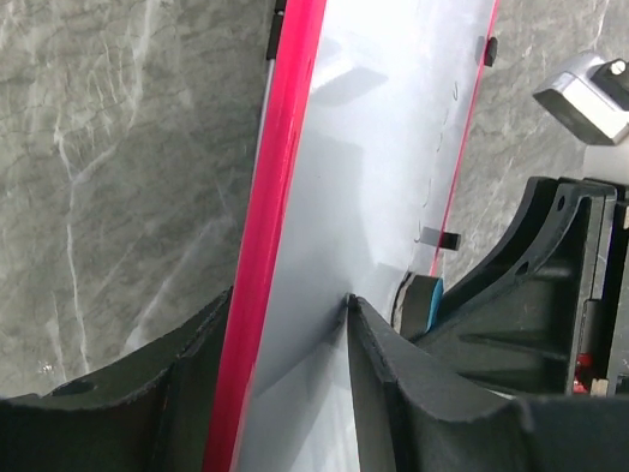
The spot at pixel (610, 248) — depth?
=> Approximately 199 mm.
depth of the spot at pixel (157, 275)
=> Approximately 268 mm.
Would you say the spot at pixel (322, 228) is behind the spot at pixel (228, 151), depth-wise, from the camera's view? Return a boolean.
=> False
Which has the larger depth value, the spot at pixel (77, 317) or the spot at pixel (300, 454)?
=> The spot at pixel (77, 317).
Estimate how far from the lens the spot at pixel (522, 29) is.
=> Approximately 435 mm.
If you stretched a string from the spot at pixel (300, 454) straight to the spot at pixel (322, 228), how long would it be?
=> Approximately 74 mm.
